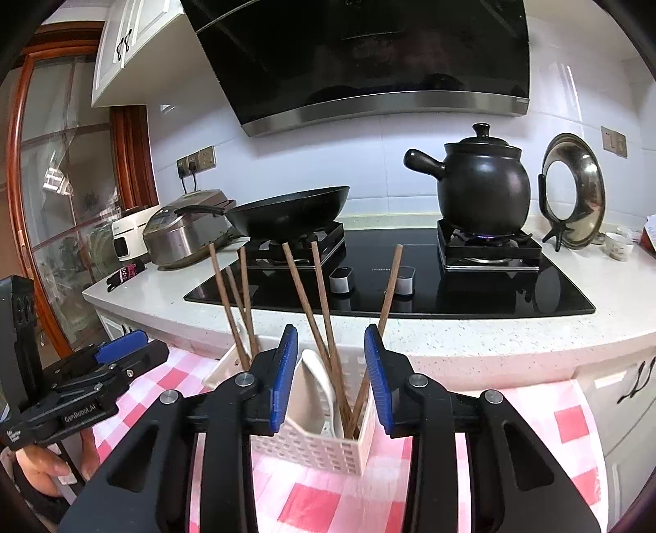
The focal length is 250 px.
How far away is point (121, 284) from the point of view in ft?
2.243

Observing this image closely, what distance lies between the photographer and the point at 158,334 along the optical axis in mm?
518

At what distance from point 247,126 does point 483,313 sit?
0.839 m

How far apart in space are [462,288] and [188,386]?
0.516 meters

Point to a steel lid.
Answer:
(574,189)

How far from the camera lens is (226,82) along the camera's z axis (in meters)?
0.574

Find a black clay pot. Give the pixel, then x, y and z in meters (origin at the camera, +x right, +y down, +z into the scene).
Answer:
(484, 185), at (0.278, -0.155, 0.374)

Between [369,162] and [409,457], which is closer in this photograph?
[409,457]

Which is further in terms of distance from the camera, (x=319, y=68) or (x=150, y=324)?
(x=319, y=68)

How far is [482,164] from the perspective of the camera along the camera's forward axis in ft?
1.203

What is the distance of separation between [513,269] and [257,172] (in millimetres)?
883

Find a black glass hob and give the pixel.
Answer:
(410, 304)

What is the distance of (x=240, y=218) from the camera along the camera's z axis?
0.500 m

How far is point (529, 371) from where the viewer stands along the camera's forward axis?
234 mm

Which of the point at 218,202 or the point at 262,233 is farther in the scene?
the point at 218,202

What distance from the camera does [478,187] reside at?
38.3 cm

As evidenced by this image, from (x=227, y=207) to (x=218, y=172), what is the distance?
23.7cm

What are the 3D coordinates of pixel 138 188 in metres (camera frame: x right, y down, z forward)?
(-1.054, -0.455, 1.046)

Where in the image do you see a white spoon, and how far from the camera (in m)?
(321, 379), 0.231 m

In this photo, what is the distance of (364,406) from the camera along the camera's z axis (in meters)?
0.213

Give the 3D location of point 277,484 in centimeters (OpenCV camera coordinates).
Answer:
(-6.1, 25.1, 21.6)
